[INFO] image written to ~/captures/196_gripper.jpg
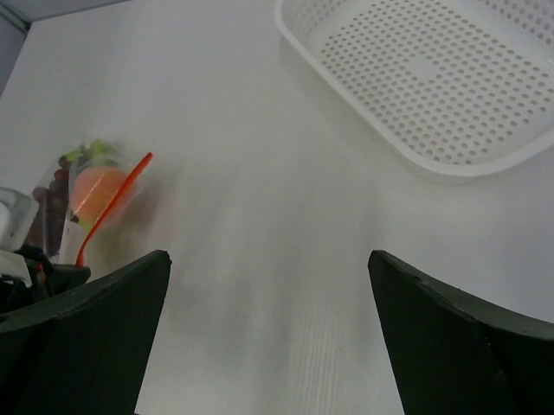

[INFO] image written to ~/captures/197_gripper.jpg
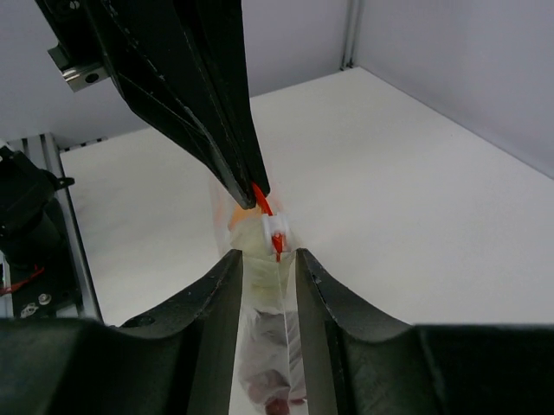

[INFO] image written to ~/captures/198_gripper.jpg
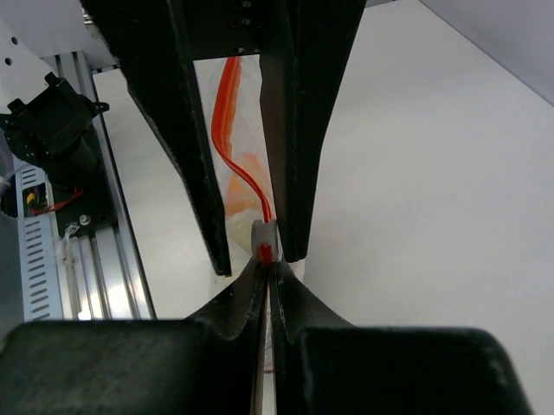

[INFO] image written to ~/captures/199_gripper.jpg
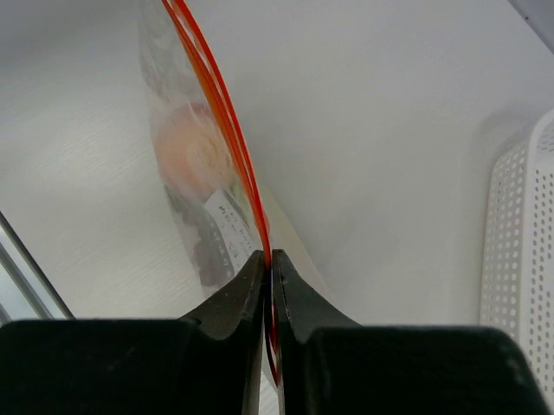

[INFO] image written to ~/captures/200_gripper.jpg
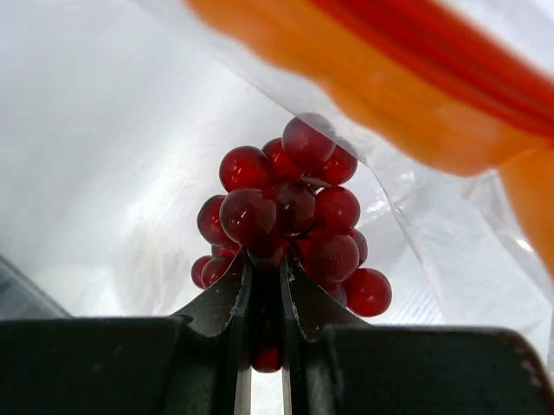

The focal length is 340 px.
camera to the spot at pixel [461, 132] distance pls ~273 millimetres
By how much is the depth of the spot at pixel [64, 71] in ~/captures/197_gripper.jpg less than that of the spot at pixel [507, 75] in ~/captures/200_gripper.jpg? 142 millimetres
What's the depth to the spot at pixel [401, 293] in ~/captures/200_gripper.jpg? ~278 millimetres
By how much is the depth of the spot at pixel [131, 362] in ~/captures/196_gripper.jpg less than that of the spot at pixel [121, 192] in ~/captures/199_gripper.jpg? 249 millimetres
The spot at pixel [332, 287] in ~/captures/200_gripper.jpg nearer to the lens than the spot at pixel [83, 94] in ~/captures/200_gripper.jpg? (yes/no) yes
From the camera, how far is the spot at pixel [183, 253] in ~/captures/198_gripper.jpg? ~418 millimetres
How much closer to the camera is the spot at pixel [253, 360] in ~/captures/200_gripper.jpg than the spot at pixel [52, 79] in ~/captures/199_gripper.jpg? 257 millimetres
